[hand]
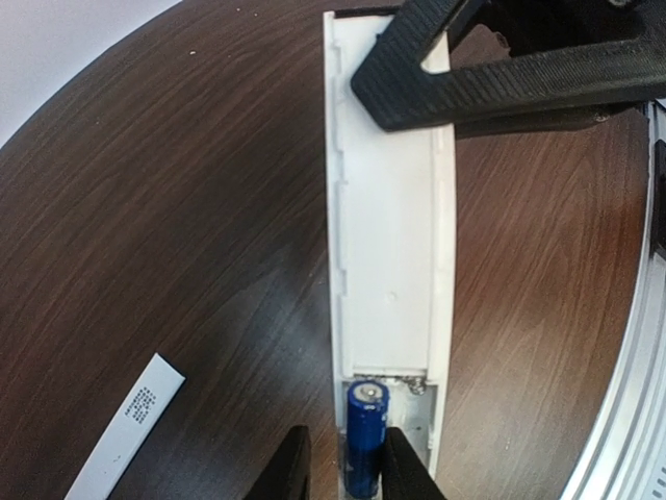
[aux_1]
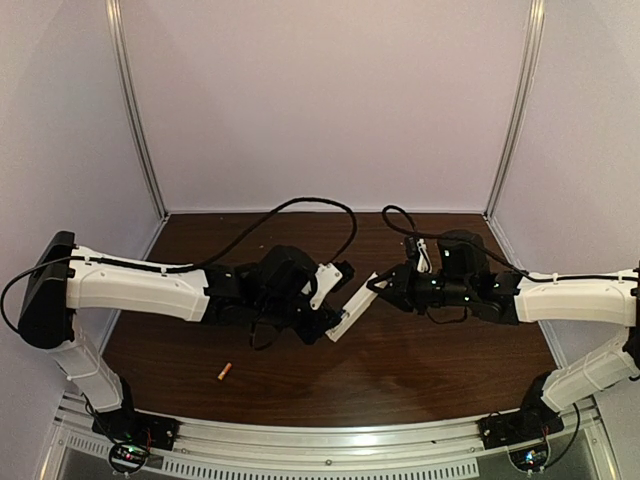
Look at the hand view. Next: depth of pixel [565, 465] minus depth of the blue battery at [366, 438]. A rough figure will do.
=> 112 millimetres
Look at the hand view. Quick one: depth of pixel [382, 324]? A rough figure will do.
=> 81 millimetres
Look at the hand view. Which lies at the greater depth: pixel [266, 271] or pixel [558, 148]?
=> pixel [558, 148]
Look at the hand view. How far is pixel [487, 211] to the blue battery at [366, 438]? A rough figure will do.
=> 236 millimetres
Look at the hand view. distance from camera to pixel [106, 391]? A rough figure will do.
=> 204 millimetres
